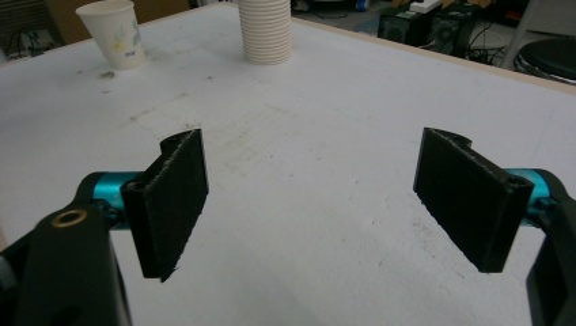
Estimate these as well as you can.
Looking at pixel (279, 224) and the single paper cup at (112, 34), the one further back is the single paper cup at (112, 34).
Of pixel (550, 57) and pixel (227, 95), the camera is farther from pixel (550, 57).
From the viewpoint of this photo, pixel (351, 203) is 0.234m away.
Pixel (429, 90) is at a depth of 0.359m.
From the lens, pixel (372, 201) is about 0.235m away.
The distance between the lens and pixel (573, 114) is 0.310m.
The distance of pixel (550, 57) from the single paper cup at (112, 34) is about 1.149m.
